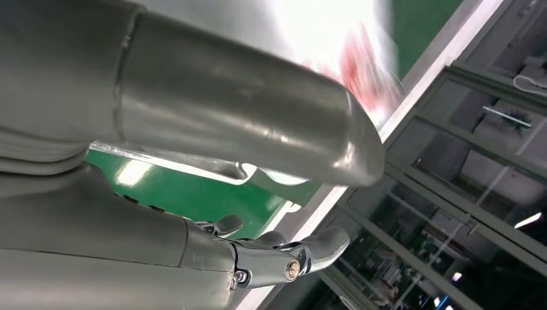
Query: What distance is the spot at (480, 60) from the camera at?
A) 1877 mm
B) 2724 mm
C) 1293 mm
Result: B
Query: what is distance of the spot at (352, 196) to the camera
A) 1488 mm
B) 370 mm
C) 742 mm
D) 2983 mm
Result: D
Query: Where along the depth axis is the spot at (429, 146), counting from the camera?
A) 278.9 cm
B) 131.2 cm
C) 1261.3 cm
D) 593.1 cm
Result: A
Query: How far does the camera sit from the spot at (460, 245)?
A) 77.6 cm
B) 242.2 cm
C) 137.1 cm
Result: B
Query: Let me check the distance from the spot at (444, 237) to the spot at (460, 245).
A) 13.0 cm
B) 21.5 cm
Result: A
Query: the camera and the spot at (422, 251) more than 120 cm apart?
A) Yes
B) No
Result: A
